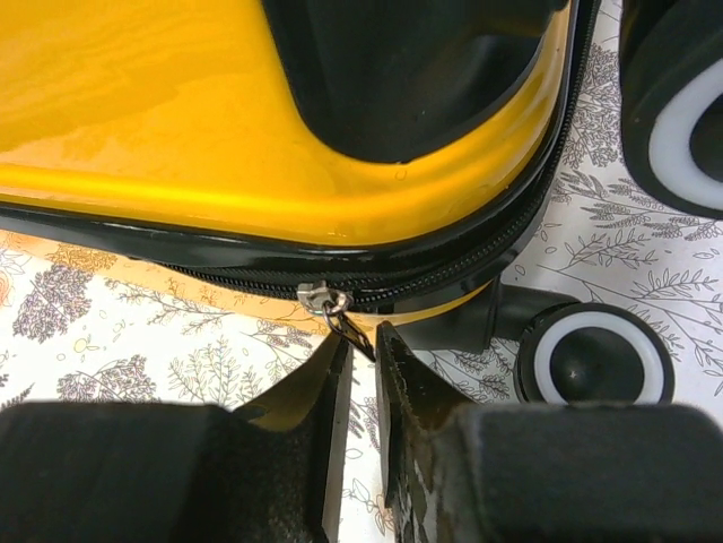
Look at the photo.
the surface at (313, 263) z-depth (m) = 0.121
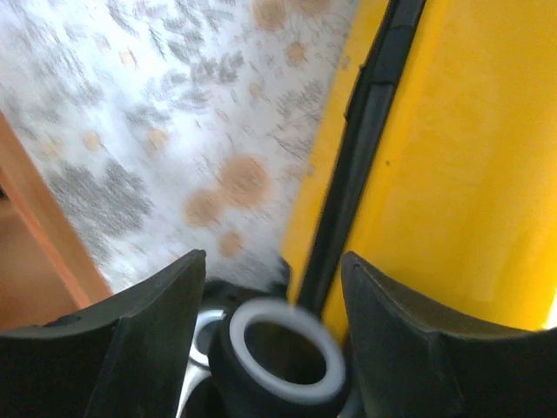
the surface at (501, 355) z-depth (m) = 0.046
